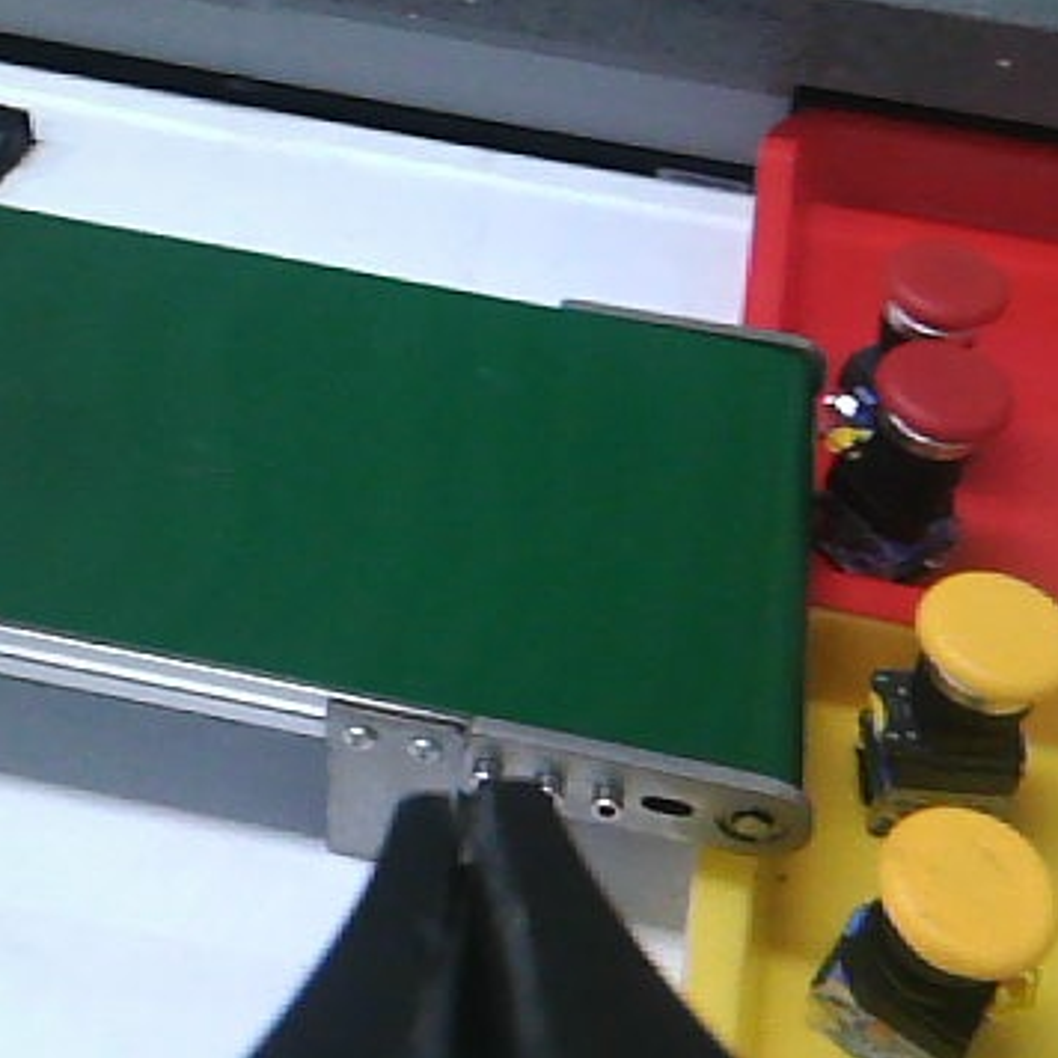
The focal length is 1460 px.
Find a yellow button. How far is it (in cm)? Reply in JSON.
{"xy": [970, 901], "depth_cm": 30.8}
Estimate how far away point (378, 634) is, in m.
0.35
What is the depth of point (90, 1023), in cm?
35.6
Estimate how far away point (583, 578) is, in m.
0.37
